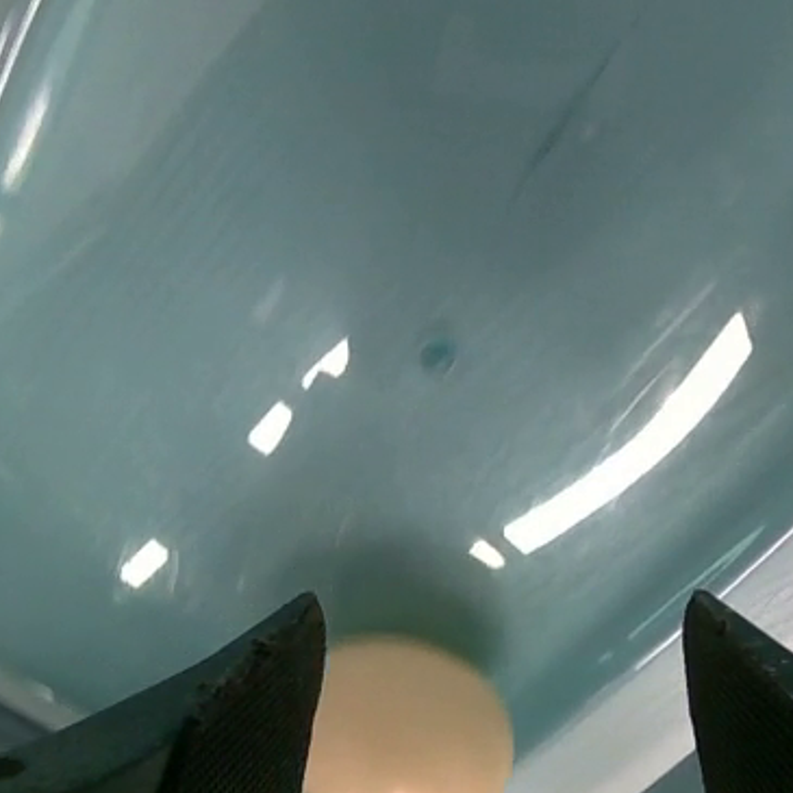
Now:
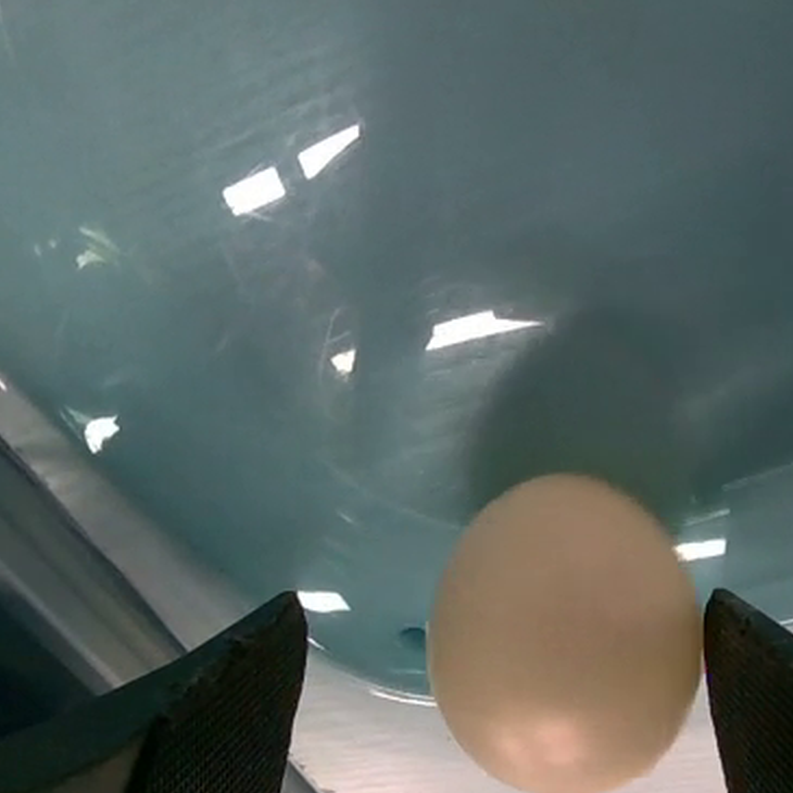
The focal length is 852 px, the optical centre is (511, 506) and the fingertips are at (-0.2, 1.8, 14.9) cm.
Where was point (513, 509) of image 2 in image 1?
[367, 649]
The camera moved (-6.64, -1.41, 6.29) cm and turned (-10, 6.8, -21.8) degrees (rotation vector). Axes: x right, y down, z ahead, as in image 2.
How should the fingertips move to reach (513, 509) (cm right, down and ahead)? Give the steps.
Match in image 1: (367, 649)
Lens distortion: small
Without the rotation = (367, 649) rotated by (10, -6.8, 21.8) degrees = (248, 420)
Parallax in x = 248 − 513 = -265 px
Pixels from centre = 248 − 511 = -263 px
Depth = (focal length × move right − pixels from centre × move ahead) / parallax = (852 × (-6.64) − (-263) × 6.29) / (-265) = (-5657.28 − (-1654.27)) / (-265) = -4003.01 / (-265) = 15.1 cm
Right of the camera = (x − centre x) × depth / focal length = (513 − 511) × 15.1 / 852 = 0.0 cm
Down from the camera = (y − centre y) × depth / focal length = (509 − 506) × 15.1 / 852 = 0.1 cm
From the fingertips = (right, down, depth) − fingertips = (0.0, 0.1, 15.1) − (-0.2, 1.8, 14.9) = (0.2, -1.7, 0.2) cm
If I closed now, would that point be between the fingertips? maybe
